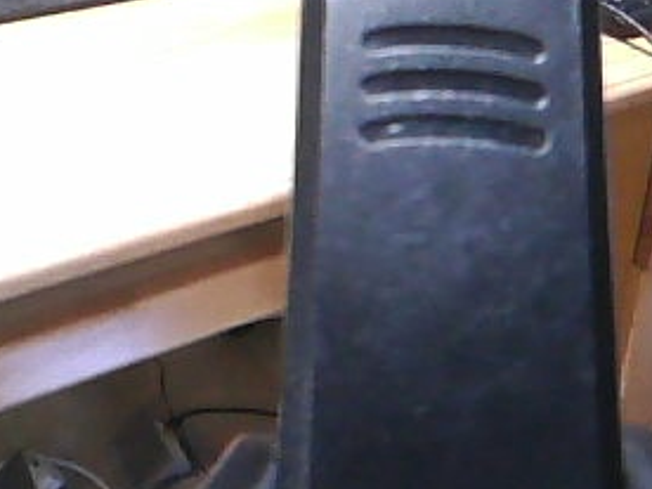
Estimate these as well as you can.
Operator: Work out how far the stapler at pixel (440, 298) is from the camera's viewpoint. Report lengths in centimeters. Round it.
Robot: 11 centimeters.
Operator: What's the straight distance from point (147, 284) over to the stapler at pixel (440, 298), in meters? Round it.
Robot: 0.68 meters.
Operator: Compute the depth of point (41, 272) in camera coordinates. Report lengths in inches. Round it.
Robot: 28 inches.
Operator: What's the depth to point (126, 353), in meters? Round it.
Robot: 0.79 meters.
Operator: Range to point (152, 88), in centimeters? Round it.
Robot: 87 centimeters.
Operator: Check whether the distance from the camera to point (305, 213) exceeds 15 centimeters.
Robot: No.
